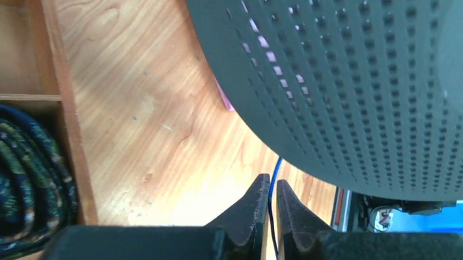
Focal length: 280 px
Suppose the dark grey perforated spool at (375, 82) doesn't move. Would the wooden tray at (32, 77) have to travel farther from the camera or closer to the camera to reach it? closer
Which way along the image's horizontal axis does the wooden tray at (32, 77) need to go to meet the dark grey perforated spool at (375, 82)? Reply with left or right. right
